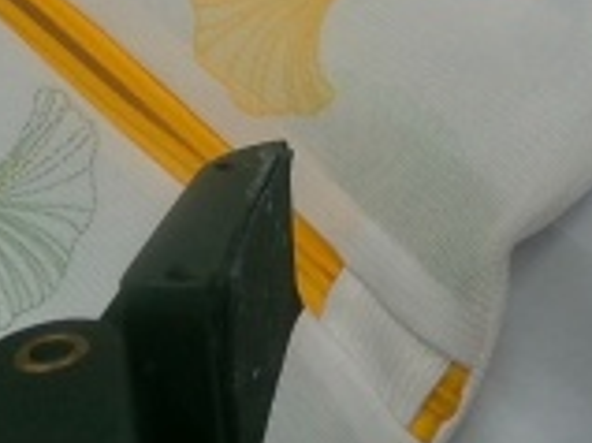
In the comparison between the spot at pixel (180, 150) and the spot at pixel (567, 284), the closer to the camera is the spot at pixel (567, 284).
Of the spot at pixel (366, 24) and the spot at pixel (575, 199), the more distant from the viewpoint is the spot at pixel (366, 24).
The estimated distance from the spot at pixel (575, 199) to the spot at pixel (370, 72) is two inches.
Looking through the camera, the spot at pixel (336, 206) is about six inches away.
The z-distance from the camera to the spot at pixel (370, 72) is six inches.
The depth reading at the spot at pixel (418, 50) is six inches.
